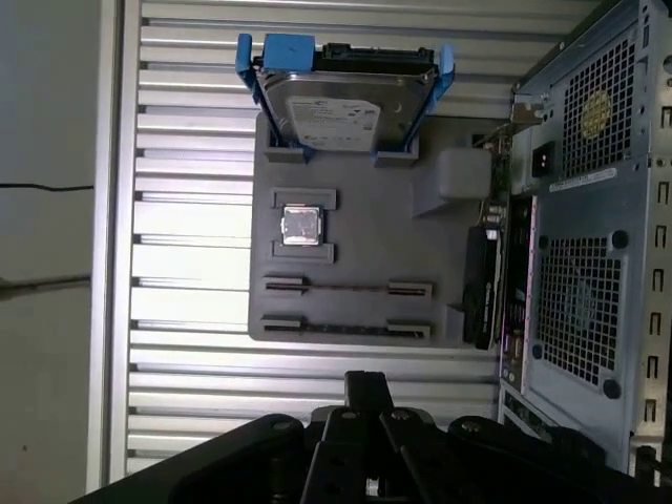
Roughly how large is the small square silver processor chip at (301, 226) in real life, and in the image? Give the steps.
Physical size ≈ 3.4 cm
Opposite edges: (281, 226), (321, 226)
Size in the image = 321 - 281 = 40 px
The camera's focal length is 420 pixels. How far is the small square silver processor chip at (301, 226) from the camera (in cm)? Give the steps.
Depth = focal length × physical size / size in the image = 420 × 3.4 / 40 = 35.7 cm
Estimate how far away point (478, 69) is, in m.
0.376
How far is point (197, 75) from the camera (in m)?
0.375
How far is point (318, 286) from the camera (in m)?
0.367
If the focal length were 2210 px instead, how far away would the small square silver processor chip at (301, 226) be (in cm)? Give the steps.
Depth = focal length × physical size / size in the image = 2210 × 3.4 / 40 = 187.8 cm
